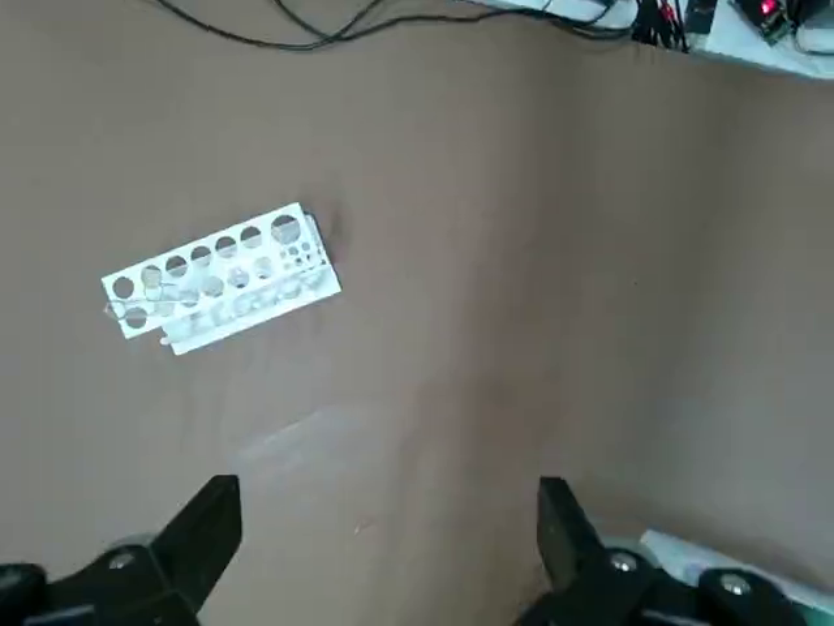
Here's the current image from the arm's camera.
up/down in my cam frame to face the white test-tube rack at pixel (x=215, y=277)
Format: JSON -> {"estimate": "up"}
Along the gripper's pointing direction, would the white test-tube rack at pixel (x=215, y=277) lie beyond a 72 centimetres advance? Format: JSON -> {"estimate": false}
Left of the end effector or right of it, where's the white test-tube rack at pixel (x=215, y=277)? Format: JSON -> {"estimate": "left"}
